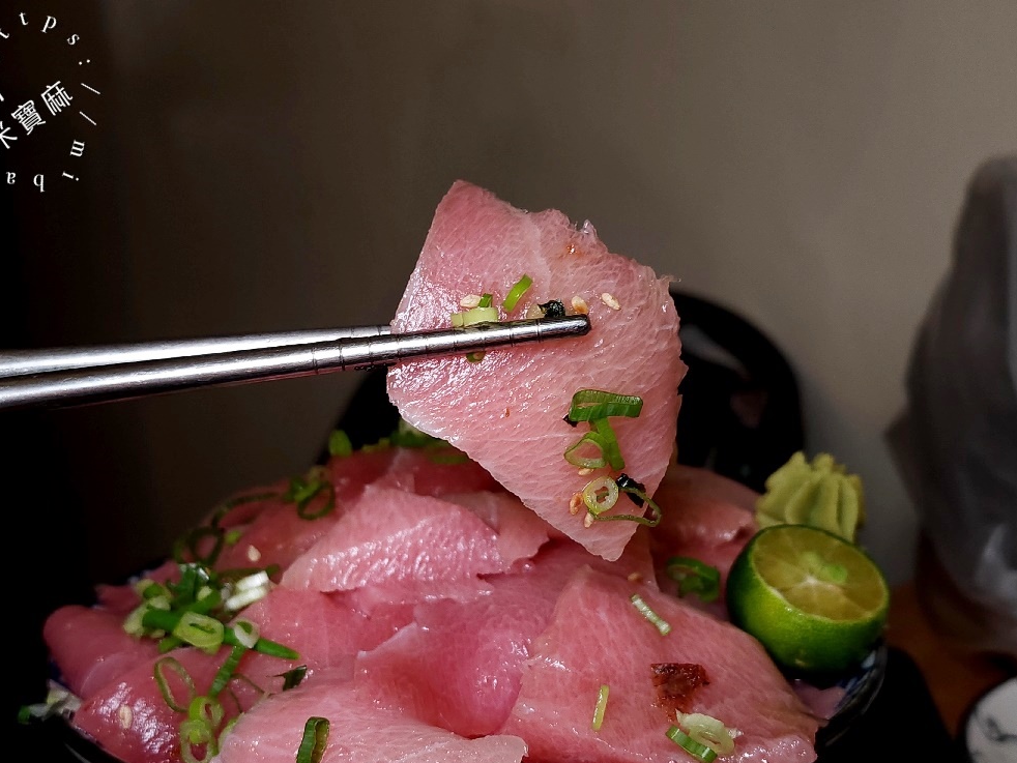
Is the halved calamansi lime @ x=808, y=596 nearer than 5 inches to the camera or not?
[1] No
[2] Yes
Answer: [1]
How much distance lies between the halved calamansi lime @ x=808, y=596 and the spot at x=707, y=635, point to point?
Answer: 0.9 inches.
Can you tell how far the sashimi slice held by chopsticks @ x=548, y=375 is from the camera?
[1] 4.3 inches
[2] 8.8 inches
[3] 6.2 inches
Answer: [2]
Between the sashimi slice held by chopsticks @ x=548, y=375 and the spot at x=846, y=623, how far is it?
[1] 3.1 inches
[2] 1.5 inches
[3] 0.8 inches
[4] 0.4 inches
Answer: [1]
